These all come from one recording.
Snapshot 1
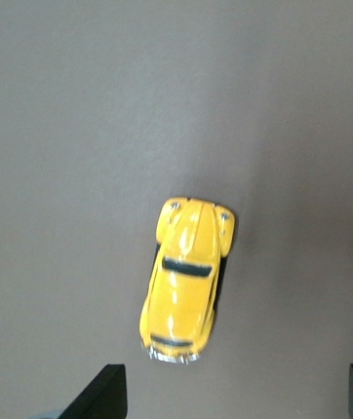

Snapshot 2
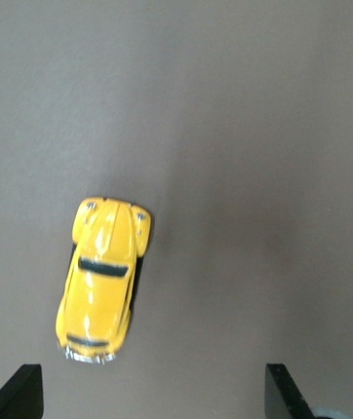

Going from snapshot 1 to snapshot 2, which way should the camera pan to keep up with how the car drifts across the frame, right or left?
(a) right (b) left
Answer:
(b) left
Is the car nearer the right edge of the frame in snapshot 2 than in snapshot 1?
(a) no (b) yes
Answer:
(a) no
